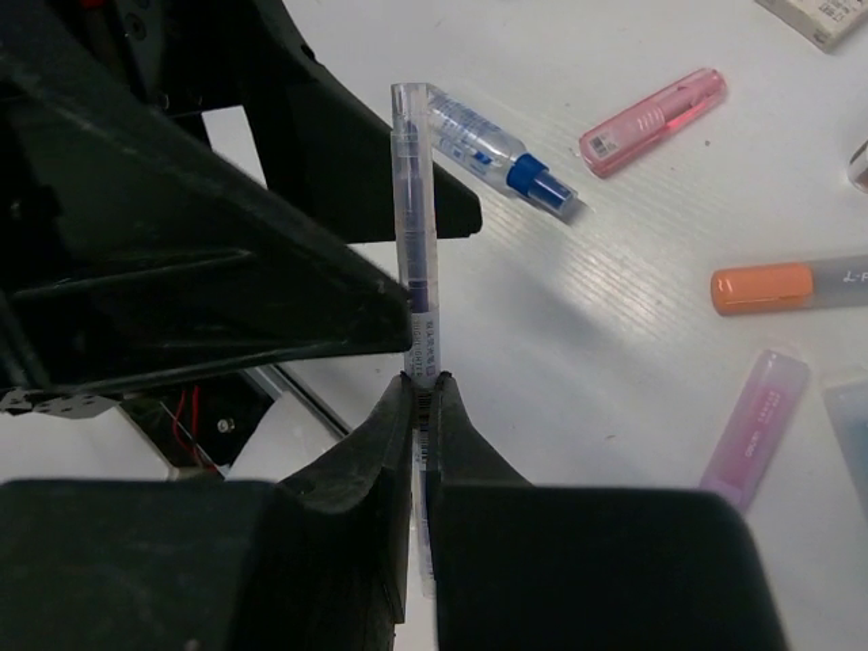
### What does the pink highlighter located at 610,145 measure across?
24 mm.

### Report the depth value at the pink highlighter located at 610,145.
313 mm.

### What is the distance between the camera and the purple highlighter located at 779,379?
274 mm.

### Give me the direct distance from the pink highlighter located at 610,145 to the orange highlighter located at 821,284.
134 mm.

